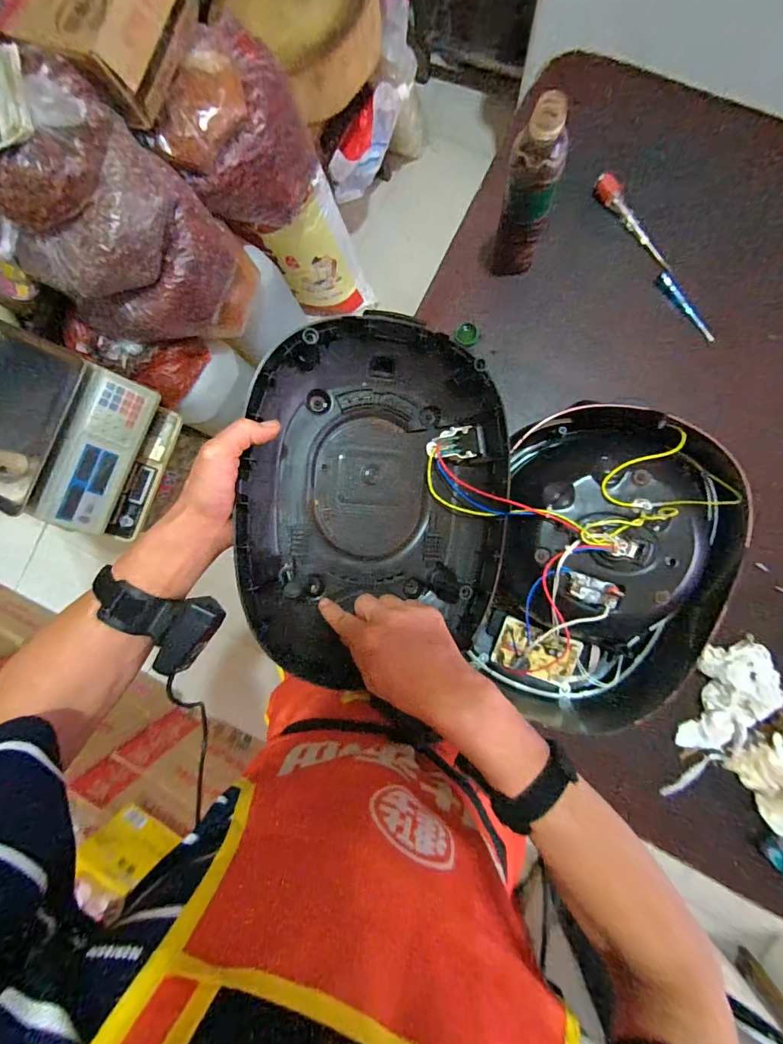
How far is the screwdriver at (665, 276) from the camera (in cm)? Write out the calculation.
Opposite edges: (598, 177), (710, 344)
Real size across the view ≈ 27.6 cm
Size in the image = √((710 - 598)² + (344 - 177)²) = 201 px
Focal length ≈ 430 px
Depth = focal length × real size / size in the image = 430 × 27.6 / 201 = 59.0 cm
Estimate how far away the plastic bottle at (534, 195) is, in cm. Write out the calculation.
Opposite edges: (552, 89), (515, 275)
Real size across the view ≈ 22.8 cm
Size in the image = √((552 - 515)² + (275 - 89)²) = 190 px
Depth = focal length × real size / size in the image = 430 × 22.8 / 190 = 51.6 cm
